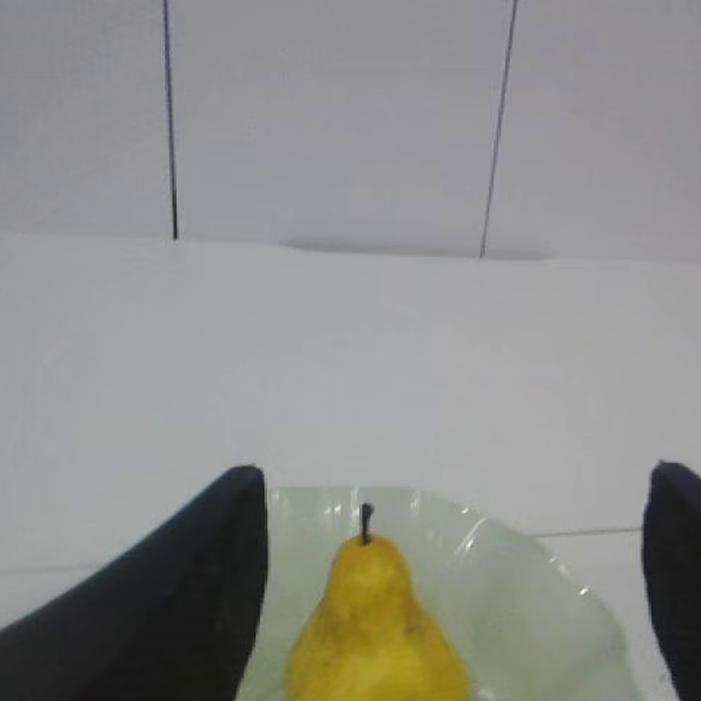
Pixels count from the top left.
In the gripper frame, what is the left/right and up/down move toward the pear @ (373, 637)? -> 1.1 inches to the left / 5.1 inches down
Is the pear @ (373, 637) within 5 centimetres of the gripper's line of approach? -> No
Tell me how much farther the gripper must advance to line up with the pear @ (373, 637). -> 4.2 inches
